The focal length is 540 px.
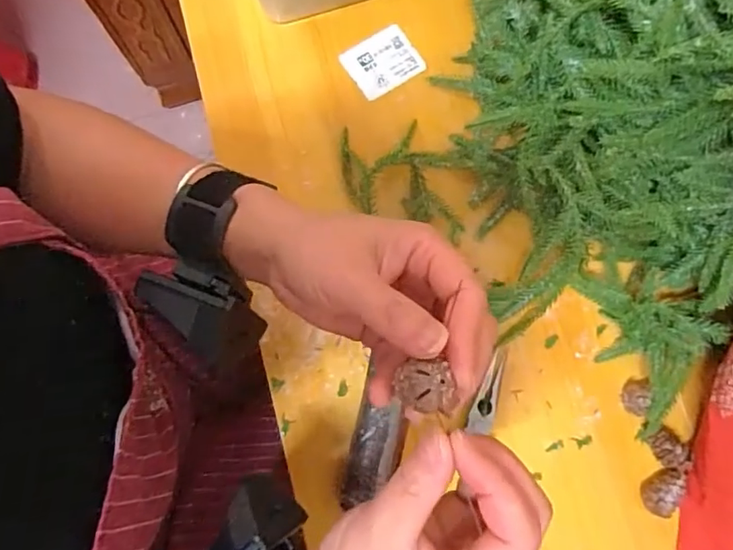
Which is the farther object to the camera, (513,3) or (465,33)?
(465,33)

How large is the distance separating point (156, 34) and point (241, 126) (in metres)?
0.485

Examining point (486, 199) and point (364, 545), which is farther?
point (486, 199)

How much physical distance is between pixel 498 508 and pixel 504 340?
23.1 centimetres

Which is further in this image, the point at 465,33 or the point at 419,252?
the point at 465,33

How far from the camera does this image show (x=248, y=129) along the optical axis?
43.8 centimetres

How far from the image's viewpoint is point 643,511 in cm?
39.2

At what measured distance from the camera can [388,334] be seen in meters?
0.212

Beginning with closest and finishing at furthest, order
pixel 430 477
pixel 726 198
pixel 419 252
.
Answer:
pixel 430 477 → pixel 419 252 → pixel 726 198

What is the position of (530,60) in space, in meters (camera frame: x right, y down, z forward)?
(0.117, -0.153, 0.384)

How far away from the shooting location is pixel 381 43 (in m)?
0.457

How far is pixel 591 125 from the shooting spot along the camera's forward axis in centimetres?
37.6

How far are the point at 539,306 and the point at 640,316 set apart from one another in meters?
0.068

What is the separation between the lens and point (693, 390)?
417mm

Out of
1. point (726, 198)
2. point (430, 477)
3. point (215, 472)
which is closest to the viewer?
point (430, 477)

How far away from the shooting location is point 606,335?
0.414 m

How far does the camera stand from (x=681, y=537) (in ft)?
1.258

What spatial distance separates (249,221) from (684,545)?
37.6 cm

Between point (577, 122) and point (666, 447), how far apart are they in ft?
0.793

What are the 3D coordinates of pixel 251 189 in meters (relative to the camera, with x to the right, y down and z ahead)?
(-0.059, -0.043, 0.274)

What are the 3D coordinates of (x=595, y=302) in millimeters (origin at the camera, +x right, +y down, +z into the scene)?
(179, 22, 420)

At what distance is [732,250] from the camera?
0.355 m

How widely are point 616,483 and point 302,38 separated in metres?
0.430
